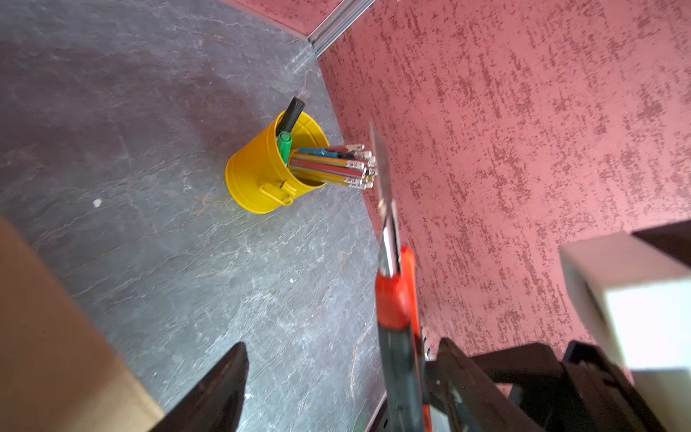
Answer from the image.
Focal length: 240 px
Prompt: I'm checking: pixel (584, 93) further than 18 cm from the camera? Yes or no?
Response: Yes.

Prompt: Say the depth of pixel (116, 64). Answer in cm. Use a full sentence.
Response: The range from the camera to pixel (116, 64) is 26.4 cm.

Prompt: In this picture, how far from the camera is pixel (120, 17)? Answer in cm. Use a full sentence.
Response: The distance from the camera to pixel (120, 17) is 27.9 cm.

